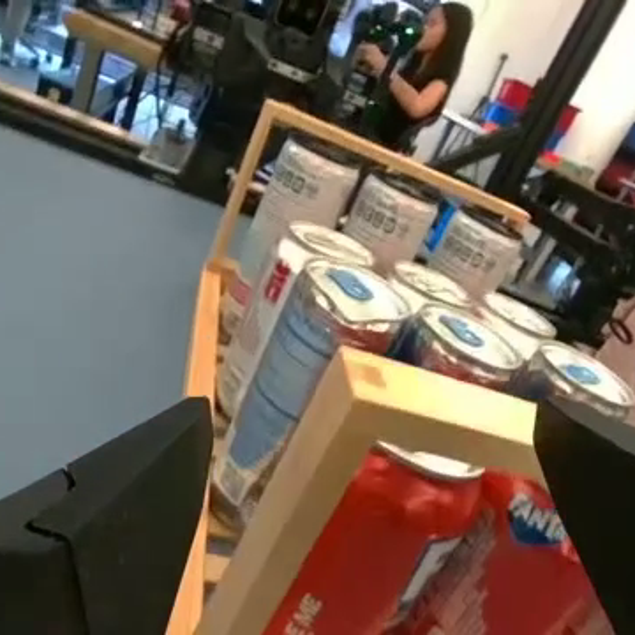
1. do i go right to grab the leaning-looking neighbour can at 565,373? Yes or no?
yes
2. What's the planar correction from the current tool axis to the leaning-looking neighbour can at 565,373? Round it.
The gripper should go 11cm to the right and 6cm down.
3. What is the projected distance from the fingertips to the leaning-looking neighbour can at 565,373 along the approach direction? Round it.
Close to 15cm.
